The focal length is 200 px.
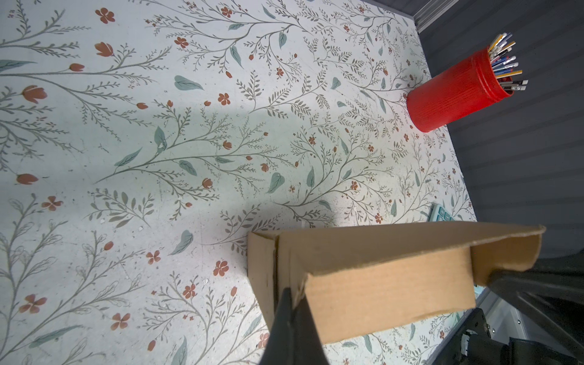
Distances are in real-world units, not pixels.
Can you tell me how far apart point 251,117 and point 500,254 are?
0.921 ft

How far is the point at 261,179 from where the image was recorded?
0.279 meters

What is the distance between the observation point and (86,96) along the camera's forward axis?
206 mm

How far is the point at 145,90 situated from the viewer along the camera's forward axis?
0.760ft

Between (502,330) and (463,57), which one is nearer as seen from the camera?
(502,330)

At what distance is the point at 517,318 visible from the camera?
55.8 cm

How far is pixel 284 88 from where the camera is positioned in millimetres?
327

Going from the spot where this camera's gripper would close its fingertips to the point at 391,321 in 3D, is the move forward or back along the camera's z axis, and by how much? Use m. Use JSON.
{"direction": "forward", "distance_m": 0.032}

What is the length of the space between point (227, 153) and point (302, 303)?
0.217 meters

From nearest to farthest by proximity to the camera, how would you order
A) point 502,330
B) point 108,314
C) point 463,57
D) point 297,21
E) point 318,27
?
point 108,314, point 297,21, point 318,27, point 502,330, point 463,57

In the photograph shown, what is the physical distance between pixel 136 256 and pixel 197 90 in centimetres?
19.0

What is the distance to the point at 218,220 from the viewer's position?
0.799 feet

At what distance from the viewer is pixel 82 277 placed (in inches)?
7.11

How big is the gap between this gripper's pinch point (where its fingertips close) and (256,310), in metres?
0.181

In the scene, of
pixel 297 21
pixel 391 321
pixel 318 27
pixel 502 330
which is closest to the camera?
pixel 391 321

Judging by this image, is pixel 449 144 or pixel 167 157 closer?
pixel 167 157

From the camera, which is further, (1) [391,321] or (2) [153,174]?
(2) [153,174]

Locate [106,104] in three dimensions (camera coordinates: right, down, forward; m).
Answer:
(-0.193, -0.076, 0.212)

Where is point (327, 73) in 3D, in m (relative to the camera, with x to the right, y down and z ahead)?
(0.066, -0.190, 0.381)

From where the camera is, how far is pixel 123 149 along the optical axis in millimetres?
212

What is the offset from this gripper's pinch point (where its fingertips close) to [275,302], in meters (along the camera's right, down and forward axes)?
(-0.008, 0.005, 0.008)

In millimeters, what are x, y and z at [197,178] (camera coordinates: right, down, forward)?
(-111, -5, 241)

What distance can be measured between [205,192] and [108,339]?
14.7 centimetres

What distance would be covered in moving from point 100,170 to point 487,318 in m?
0.779

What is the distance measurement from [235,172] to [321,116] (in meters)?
0.180

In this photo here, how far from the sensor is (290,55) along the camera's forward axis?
0.345 meters

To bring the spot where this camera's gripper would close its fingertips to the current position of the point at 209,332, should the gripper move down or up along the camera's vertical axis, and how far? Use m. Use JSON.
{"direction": "down", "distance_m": 0.098}
